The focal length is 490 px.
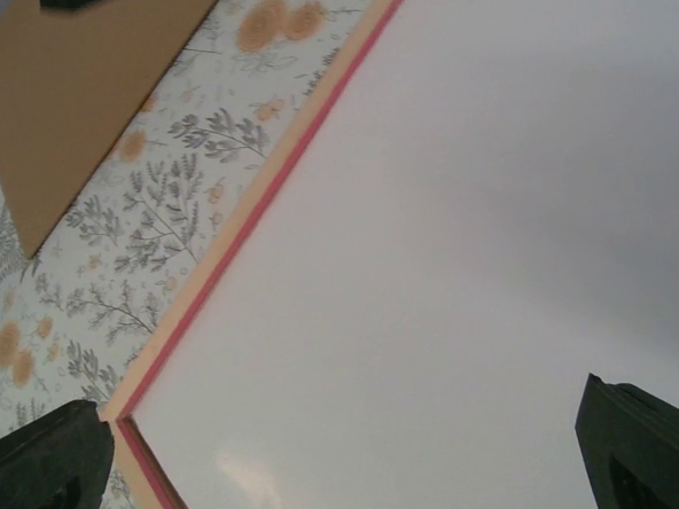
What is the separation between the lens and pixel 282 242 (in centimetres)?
28.1

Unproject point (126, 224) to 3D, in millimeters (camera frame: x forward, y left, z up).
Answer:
(372, 162, 23)

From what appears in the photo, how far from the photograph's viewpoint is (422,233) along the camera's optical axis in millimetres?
242

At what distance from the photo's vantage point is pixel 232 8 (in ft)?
1.23

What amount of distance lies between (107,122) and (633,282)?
0.41m

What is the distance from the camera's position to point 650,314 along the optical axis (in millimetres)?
184

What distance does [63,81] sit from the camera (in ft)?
1.59

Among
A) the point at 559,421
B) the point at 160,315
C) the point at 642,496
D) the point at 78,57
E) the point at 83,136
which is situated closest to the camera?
the point at 642,496

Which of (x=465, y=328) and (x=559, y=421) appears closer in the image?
(x=559, y=421)

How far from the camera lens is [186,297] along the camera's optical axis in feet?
0.97

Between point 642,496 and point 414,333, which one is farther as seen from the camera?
point 414,333

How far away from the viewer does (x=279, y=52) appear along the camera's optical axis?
33.3cm

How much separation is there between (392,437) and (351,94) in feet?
0.61

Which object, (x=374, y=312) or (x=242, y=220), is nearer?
(x=374, y=312)

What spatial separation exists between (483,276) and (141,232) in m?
0.25

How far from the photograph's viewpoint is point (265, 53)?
34.1 cm

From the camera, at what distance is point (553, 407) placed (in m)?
0.19

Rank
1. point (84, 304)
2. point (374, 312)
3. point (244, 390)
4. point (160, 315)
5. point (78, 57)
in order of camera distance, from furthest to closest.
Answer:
1. point (78, 57)
2. point (84, 304)
3. point (160, 315)
4. point (244, 390)
5. point (374, 312)

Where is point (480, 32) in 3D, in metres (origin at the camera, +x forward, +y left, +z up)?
(0.256, -0.073, 0.116)

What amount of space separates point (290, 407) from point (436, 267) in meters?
0.10

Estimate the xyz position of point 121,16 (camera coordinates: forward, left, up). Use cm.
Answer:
(46.1, 20.8, 22.7)

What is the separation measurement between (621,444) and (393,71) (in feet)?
0.77

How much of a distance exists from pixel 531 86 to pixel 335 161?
0.11 meters
